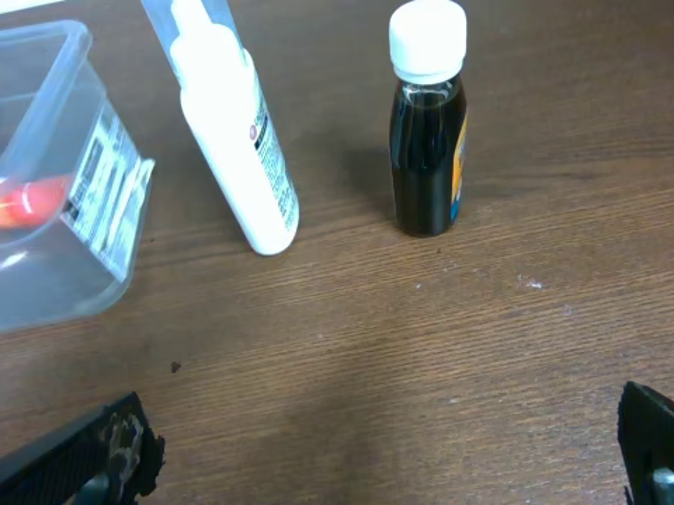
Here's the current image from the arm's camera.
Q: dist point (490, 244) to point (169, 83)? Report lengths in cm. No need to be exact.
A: 30
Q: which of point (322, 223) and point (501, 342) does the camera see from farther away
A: point (322, 223)
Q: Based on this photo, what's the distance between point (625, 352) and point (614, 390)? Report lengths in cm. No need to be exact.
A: 2
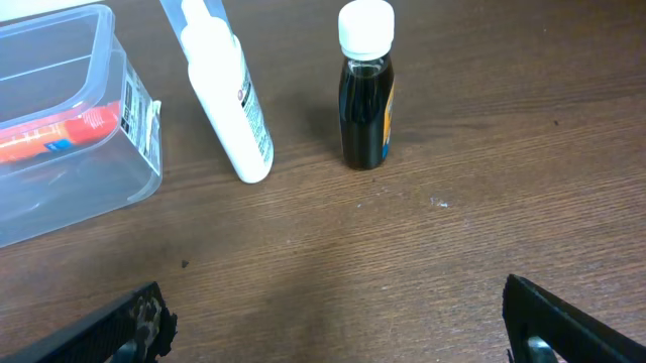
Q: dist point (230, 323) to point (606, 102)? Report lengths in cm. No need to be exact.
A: 33
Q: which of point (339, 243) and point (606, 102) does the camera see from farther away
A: point (606, 102)
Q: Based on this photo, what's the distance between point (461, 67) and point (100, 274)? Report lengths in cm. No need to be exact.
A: 35
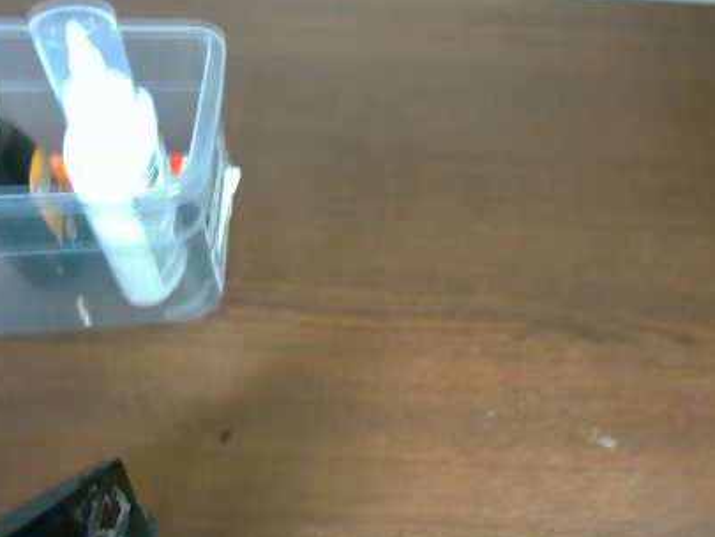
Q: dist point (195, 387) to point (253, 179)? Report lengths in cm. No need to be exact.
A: 15
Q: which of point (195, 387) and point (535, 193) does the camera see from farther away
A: point (535, 193)
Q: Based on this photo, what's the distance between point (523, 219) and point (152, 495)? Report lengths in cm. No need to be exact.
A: 26
